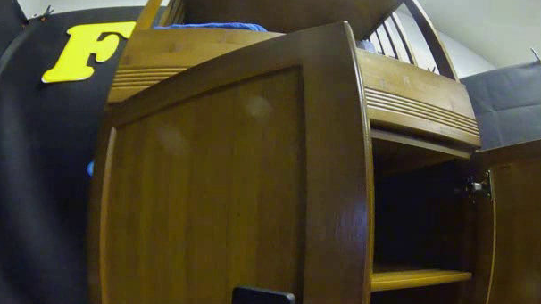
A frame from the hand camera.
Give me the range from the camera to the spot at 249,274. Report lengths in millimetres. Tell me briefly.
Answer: The scene depth at the spot at 249,274 is 158 mm.
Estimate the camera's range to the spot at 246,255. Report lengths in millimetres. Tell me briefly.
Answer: The spot at 246,255 sits 164 mm from the camera.
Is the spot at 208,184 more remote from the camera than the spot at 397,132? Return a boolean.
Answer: False
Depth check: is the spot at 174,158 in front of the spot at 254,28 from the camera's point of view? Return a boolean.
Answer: True
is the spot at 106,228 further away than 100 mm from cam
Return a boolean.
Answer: True
